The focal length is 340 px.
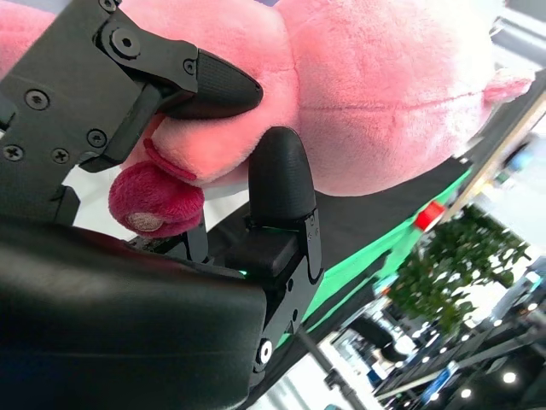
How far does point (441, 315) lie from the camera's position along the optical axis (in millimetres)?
3881

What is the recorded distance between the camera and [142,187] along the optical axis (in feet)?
0.36

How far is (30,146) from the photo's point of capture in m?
0.07

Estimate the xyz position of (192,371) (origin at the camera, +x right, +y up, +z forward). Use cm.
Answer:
(-1.7, -3.4, 6.9)

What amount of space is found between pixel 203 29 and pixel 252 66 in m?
0.02

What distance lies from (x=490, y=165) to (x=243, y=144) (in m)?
1.86

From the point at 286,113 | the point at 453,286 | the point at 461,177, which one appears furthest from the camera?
the point at 453,286

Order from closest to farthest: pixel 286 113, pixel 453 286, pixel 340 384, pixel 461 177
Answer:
pixel 286 113 < pixel 340 384 < pixel 461 177 < pixel 453 286

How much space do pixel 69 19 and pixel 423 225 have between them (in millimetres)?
1008

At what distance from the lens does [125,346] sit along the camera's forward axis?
59 millimetres

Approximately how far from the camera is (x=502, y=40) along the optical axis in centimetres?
157.3

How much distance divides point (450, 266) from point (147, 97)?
4.29 metres

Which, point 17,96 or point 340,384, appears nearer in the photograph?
point 17,96

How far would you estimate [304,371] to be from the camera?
4.830ft

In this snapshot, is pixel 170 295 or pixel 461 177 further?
pixel 461 177

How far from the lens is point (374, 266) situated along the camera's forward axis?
1078 millimetres

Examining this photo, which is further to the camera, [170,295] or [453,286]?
[453,286]

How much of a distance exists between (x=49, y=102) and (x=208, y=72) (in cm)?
4.1

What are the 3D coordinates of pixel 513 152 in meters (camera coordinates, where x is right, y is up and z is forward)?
(1.259, 0.291, 1.761)

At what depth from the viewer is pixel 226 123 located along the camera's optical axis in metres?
0.11

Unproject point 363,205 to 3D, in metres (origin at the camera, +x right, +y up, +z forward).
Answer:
(0.236, 0.005, 0.901)

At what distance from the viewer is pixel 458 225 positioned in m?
3.66
